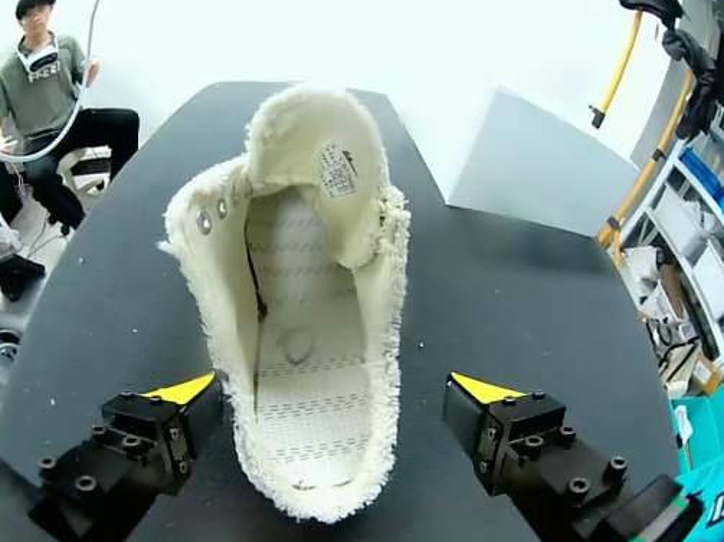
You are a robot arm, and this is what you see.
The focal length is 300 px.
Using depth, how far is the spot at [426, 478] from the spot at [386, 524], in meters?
roughly 0.04 meters
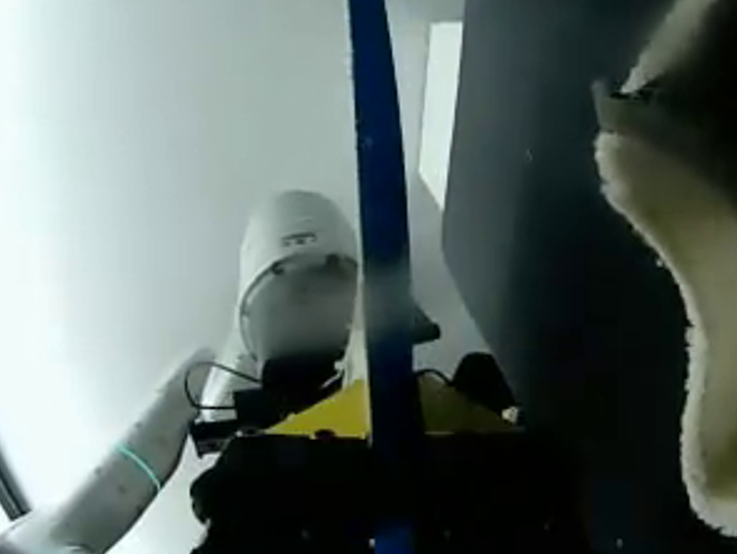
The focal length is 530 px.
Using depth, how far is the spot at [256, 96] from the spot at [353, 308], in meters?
roughly 1.28 meters
